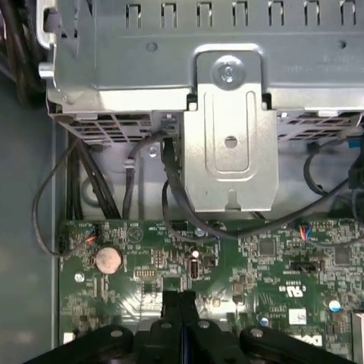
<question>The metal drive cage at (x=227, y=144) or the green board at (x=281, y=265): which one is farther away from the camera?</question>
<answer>The green board.</answer>
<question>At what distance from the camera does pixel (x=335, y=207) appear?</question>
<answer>25.4 cm.</answer>
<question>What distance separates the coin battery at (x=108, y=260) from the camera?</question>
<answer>22.5 cm.</answer>
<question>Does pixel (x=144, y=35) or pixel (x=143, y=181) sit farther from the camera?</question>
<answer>Pixel (x=143, y=181).</answer>
